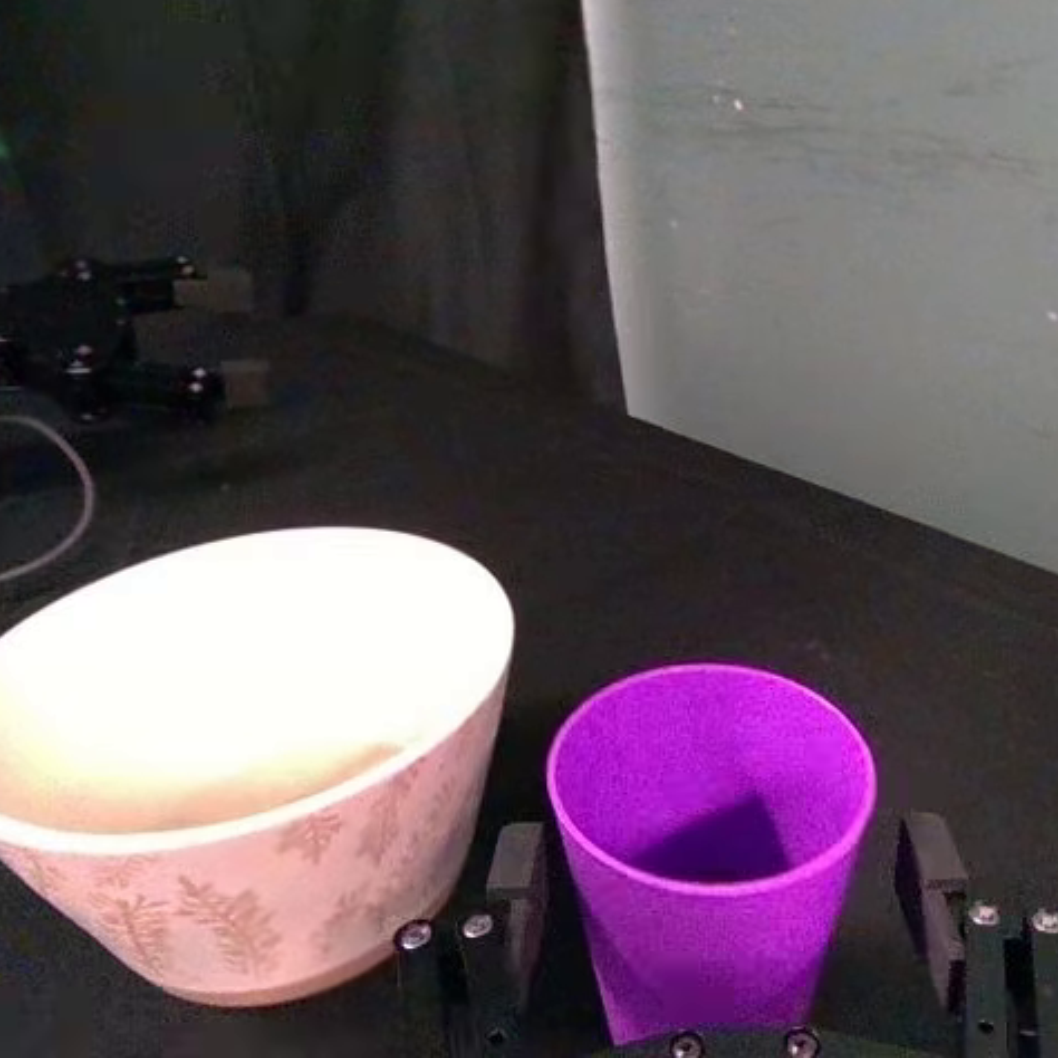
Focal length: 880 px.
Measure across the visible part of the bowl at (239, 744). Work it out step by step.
Physical size ≈ 13.1 cm
Opposite edges: (232, 539), (232, 1005)
Size in pixels = 1005 − 539 = 466 px
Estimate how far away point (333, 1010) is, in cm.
21.7
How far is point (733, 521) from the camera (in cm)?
44.1
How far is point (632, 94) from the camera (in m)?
0.878
